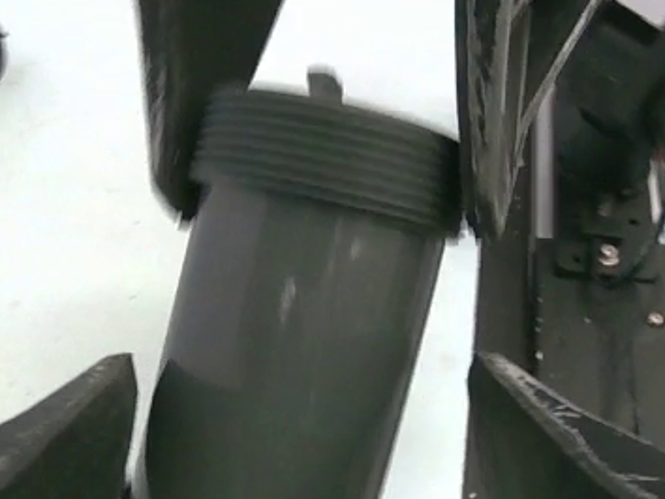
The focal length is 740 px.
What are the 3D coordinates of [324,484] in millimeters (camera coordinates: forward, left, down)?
(129, 2, 42)

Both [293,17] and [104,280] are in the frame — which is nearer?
[104,280]

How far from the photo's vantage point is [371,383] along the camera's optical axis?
0.438 ft

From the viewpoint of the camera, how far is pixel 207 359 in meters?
0.132

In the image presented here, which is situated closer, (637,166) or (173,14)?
(173,14)

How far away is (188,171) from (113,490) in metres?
0.065

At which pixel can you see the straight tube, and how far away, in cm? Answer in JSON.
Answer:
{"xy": [293, 314], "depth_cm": 12.8}

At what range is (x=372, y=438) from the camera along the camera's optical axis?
5.36 inches

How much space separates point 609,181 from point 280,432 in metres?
0.466

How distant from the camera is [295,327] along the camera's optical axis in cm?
12.8

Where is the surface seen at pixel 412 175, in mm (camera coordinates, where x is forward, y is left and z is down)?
(132, -14, -13)

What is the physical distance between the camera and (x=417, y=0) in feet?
2.387

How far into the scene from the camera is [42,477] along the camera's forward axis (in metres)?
0.102

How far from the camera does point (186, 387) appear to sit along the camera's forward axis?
13.3 cm

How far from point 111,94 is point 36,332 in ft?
0.818

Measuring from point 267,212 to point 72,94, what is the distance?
58.5cm

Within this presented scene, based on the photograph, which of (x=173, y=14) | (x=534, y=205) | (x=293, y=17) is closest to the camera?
(x=173, y=14)

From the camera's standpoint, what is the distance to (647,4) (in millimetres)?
440
